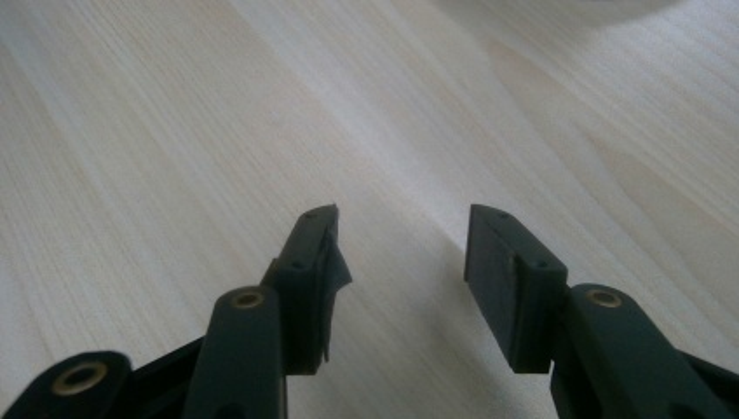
**From the camera's point of view, is the point at (358, 124) more than 20 cm away?**
no

**Camera-wise, the point at (108, 70) or the point at (433, 238), which is closer?**
point at (433, 238)

**is the point at (506, 44) nearer to camera compared to the point at (694, 313)**
no

**Estimate the distance that separates the point at (433, 238) and the point at (323, 149). Use centimeters. Just the number.**
5.0

**I want to know how far the point at (694, 313) is from the point at (534, 213). Use centimeters. Just the number.**
5.6

**The point at (323, 149) is how far from the camera? Use centimeters. Just the number.**
13.7

**Depth of the point at (534, 213) from the viewer? Use centimeters. Just the number.**
12.8

**Distance between the point at (358, 124) and the point at (108, 70) please
Use centimeters. Just the number.**
10.3

